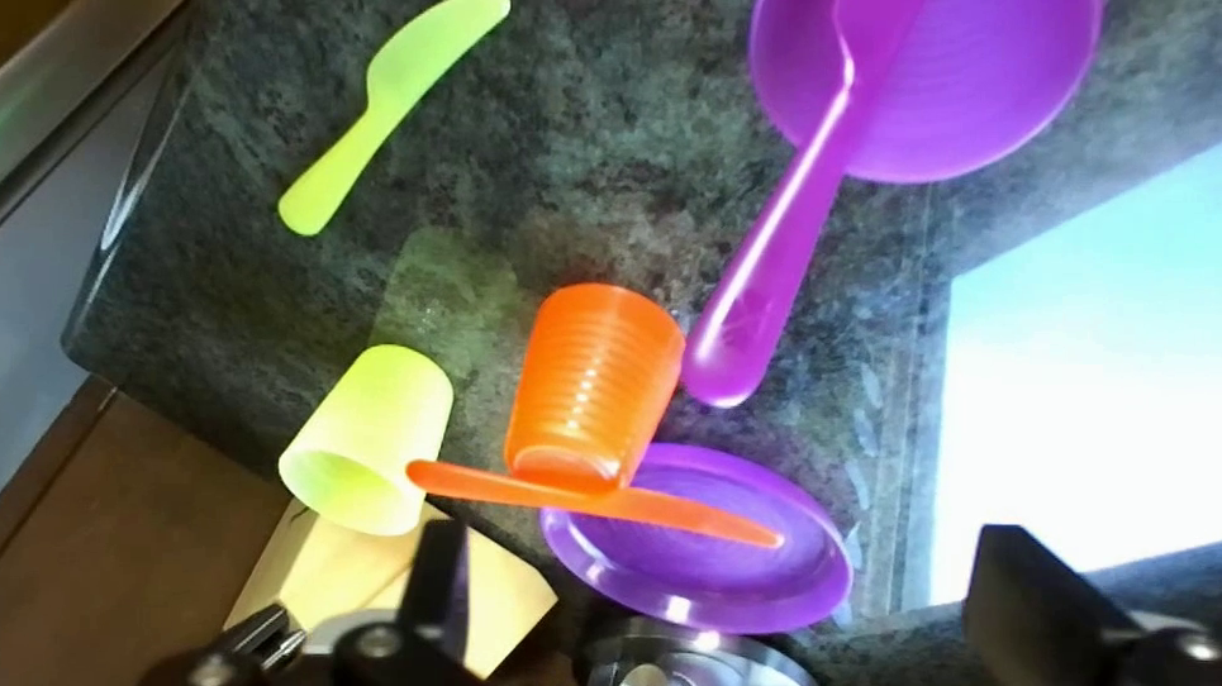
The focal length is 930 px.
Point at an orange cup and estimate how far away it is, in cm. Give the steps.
Location: (605, 339)
Edge pixels: (571, 489), (621, 288)
Size in pixels = sqrt((621 - 571)^2 + (489 - 288)^2) = 207 px
Actual size ≈ 9.5 cm
Depth = focal length * actual size / size in pixels = 930 * 9.5 / 207 = 42.7 cm
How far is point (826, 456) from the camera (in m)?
0.48
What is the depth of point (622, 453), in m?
0.40
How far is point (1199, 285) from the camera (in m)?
0.34
